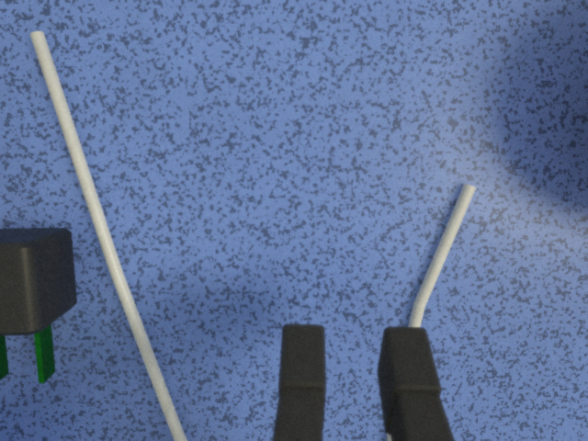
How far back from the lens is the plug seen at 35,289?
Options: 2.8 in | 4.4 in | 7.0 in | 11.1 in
4.4 in
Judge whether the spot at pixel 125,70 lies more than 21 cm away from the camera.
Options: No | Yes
No
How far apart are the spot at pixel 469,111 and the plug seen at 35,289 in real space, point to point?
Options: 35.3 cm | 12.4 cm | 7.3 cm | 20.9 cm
12.4 cm
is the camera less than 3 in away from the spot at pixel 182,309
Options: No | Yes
No
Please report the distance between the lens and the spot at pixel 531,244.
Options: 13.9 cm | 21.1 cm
13.9 cm
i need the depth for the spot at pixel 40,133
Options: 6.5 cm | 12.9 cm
12.9 cm
